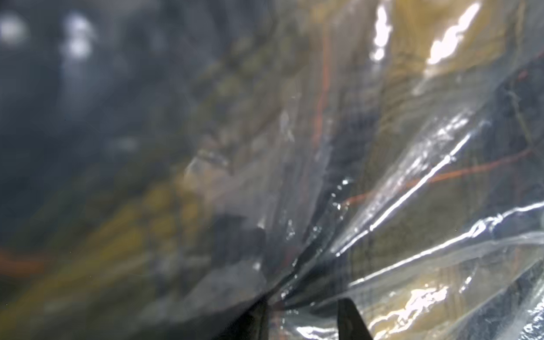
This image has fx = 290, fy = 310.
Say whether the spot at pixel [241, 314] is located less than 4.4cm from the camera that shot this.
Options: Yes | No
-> No
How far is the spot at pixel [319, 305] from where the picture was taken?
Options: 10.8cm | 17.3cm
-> 10.8cm
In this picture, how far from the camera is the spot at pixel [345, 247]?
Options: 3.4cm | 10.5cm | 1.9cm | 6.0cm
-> 10.5cm
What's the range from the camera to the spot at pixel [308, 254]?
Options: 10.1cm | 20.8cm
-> 10.1cm
